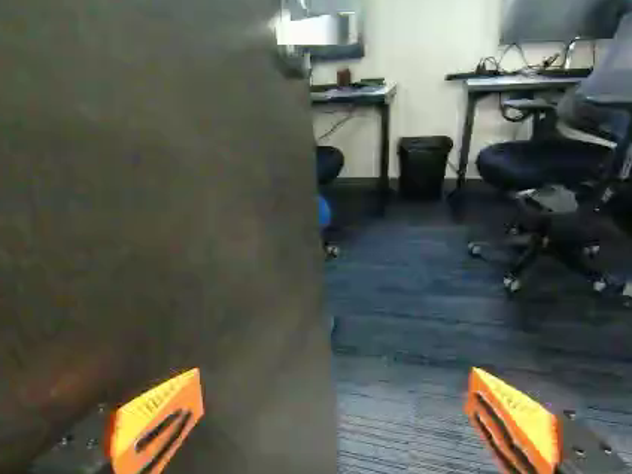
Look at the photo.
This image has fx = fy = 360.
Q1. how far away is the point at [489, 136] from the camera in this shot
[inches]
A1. Measured from the camera, the point at [489, 136] is 103.1 inches away.

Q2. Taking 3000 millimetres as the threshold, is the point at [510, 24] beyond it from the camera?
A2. no

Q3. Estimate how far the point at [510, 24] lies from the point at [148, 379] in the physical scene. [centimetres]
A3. The actual distance between the point at [148, 379] and the point at [510, 24] is close to 270.9 centimetres.

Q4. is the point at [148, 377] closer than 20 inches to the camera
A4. yes

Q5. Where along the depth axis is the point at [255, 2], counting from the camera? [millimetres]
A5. The point at [255, 2] lies at roughly 348 millimetres from the camera.

